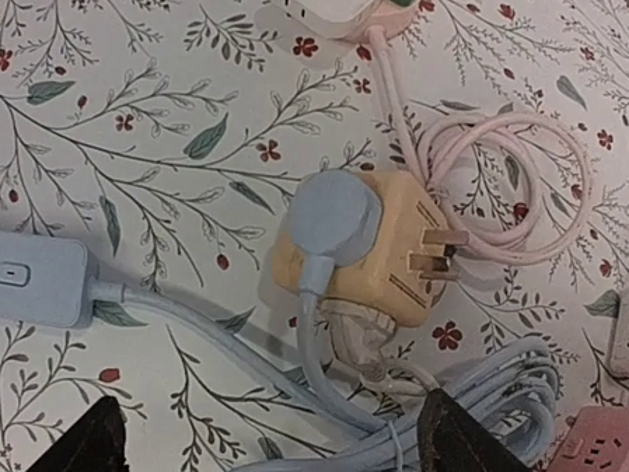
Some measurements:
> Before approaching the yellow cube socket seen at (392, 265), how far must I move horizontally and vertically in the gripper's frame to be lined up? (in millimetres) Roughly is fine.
Move the gripper 49 millimetres right and 20 millimetres down.
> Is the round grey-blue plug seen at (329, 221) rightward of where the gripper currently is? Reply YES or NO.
YES.
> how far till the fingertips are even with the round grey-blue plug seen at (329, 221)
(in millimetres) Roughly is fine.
Around 91 millimetres forward.
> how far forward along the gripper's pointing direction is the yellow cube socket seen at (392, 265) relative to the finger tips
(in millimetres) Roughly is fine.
85 millimetres.
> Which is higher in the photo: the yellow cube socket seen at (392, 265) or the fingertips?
The yellow cube socket seen at (392, 265) is higher in the photo.
